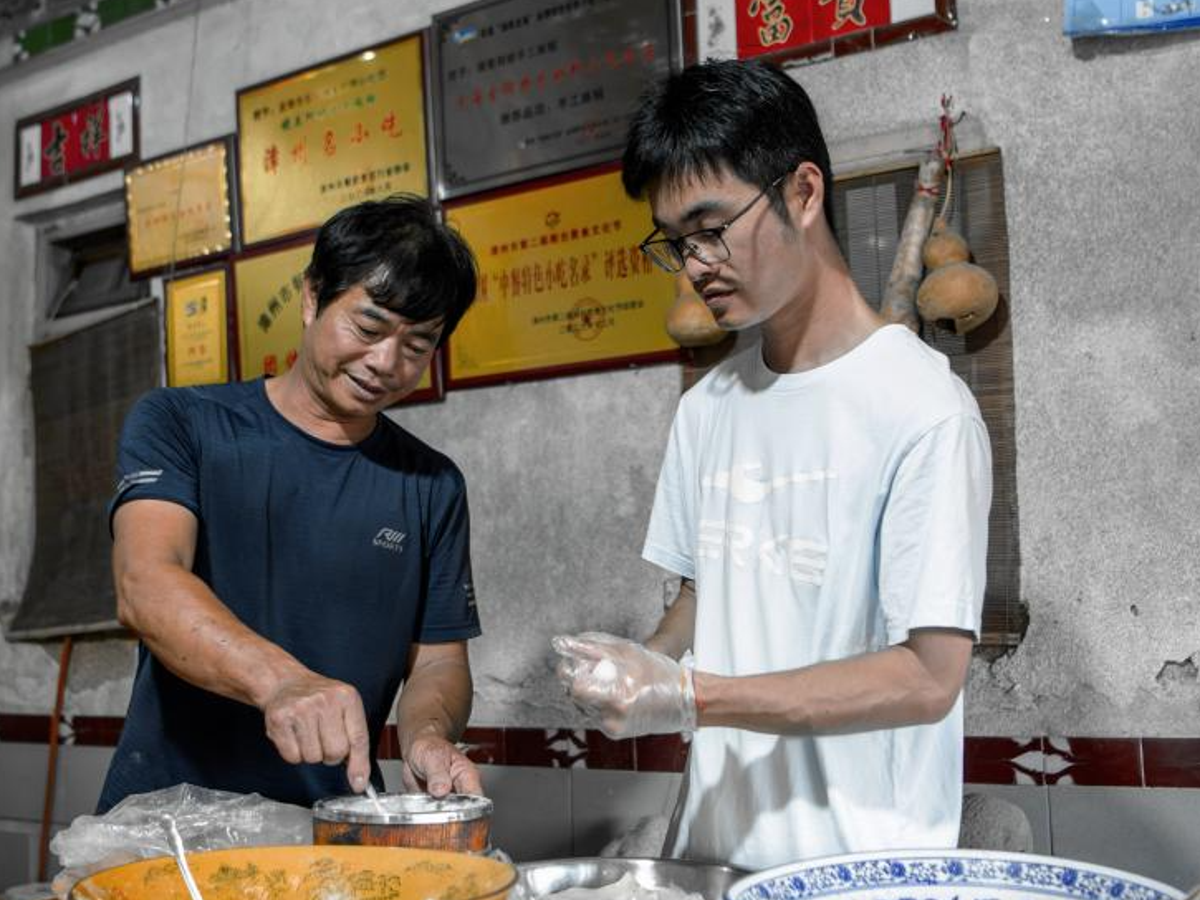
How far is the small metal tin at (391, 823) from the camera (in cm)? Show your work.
Edge pixels: (312, 814), (491, 826)
Physical span ~ 19.8 cm
Span in the image = sqrt((491 - 312)**2 + (826 - 814)**2) = 179 px
Focal length ~ 1240 px
Depth = focal length * physical span / span in the image = 1240 * 19.8 / 179 = 137.2 cm
